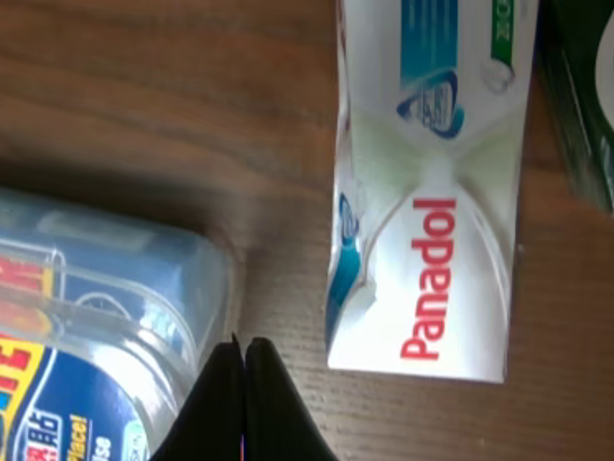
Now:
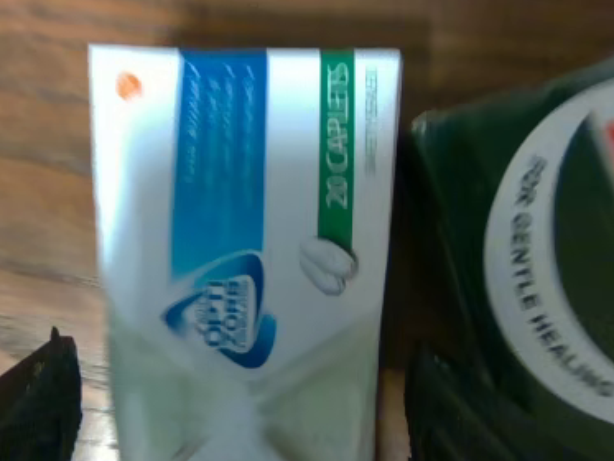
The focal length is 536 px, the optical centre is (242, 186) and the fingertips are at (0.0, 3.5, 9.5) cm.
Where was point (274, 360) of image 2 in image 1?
[463, 134]
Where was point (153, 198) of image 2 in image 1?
[388, 37]
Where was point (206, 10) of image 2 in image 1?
out of view
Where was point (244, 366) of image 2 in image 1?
[445, 138]
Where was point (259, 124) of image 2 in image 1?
out of view
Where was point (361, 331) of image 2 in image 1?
[515, 116]
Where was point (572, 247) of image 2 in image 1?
out of view
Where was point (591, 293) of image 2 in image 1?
out of view
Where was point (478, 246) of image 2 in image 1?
[591, 60]
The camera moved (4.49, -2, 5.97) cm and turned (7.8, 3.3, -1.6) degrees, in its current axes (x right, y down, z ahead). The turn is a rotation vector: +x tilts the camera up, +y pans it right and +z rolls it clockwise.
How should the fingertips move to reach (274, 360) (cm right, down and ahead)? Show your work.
Same point in image 1: (463, 134)
Lens distortion: small
Corrected for the turn = (463, 134) rotated by (-7.8, -3.3, 1.6) degrees = (427, 213)
Shift in x = 427 - 274 = 153 px
Pixels from centre = 427 - 242 = 185 px
Depth = (focal length * move right - pixels from centre * move ahead) / shift = (536 * 4.49 - 185 * 5.97) / 153 = (2406.64 - 1104.45) / 153 = 1302.19 / 153 = 8.5 cm
Right of the camera = (x - centre x) * depth / focal length = (274 - 242) * 8.5 / 536 = 0.5 cm
Down from the camera = (y - centre y) * depth / focal length = (360 - 186) * 8.5 / 536 = 2.8 cm
From the fingertips = (right, down, depth) - fingertips = (0.5, 2.8, 8.5) - (0.0, 3.5, 9.5) = (0.5, -0.7, -1.0) cm
If I closed now, would that point be between the fingertips? maybe
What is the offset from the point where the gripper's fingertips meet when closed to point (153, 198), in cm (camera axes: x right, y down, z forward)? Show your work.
Same point in image 1: (388, 37)
Lens distortion: small
Corrected for the turn = (388, 37) rotated by (-7.8, -3.3, 1.6) degrees = (355, 118)
Shift in x = 355 - 153 = 202 px
Pixels from centre = 355 - 242 = 113 px
Depth = (focal length * move right - pixels from centre * move ahead) / shift = (536 * 4.49 - 113 * 5.97) / 202 = (2406.64 - 674.61) / 202 = 1732.03 / 202 = 8.6 cm
Right of the camera = (x - centre x) * depth / focal length = (153 - 242) * 8.6 / 536 = -1.4 cm
Down from the camera = (y - centre y) * depth / focal length = (198 - 186) * 8.6 / 536 = 0.2 cm
From the fingertips = (right, down, depth) - fingertips = (-1.4, 0.2, 8.6) - (0.0, 3.5, 9.5) = (-1.4, -3.3, -0.9) cm
If I closed now, would that point be between the fingertips? no
